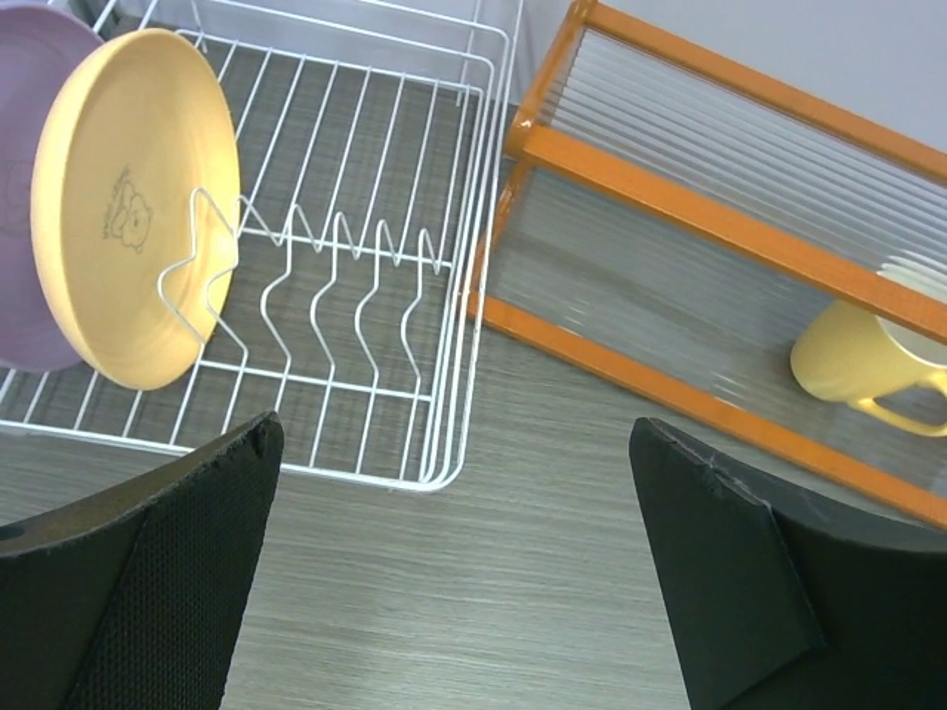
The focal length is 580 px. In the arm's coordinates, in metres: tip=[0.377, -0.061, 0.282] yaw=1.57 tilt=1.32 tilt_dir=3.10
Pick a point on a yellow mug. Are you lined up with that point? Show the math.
Yellow mug: at (853, 358)
Where the gripper would land if lowered straight down: (406, 552)
Gap right in the picture ≈ 0.300 m
Gap up in the picture ≈ 0.120 m
Picture right, in the arm's axes = (cos(yaw), sin(yaw)) = (cos(1.57), sin(1.57)) = (0.001, 1.000)
Picture up, in the arm's axes = (-sin(yaw), cos(yaw)) = (-1.000, 0.001)
Move = gap right × picture right + gap up × picture up = 0.300 × (0.001, 1.000) + 0.120 × (-1.000, 0.001) = (-0.120, 0.300) m
New position = tip + move = (0.377, -0.061) + (-0.120, 0.300) = (0.257, 0.239) m
Distance to move = √((-0.120)² + 0.300²) = 0.323 m
Lined up (within 0.02 m)? 0.323 ≥ 0.02, so no
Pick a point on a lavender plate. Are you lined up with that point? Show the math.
Lavender plate: at (45, 43)
Where the gripper would land if lowered straight down: (406, 552)
Gap right in the picture ≈ -0.212 m
Gap up in the picture ≈ 0.241 m
Picture right, in the arm's axes = (cos(yaw), sin(yaw)) = (cos(1.57), sin(1.57)) = (0.001, 1.000)
Picture up, in the arm's axes = (-sin(yaw), cos(yaw)) = (-1.000, 0.001)
Move = gap right × picture right + gap up × picture up = -0.212 × (0.001, 1.000) + 0.241 × (-1.000, 0.001) = (-0.241, -0.212) m
New position = tip + move = (0.377, -0.061) + (-0.241, -0.212) = (0.136, -0.273) m
Distance to move = √((-0.241)² + (-0.212)²) = 0.321 m
Lined up (within 0.02 m)? 0.321 ≥ 0.02, so no
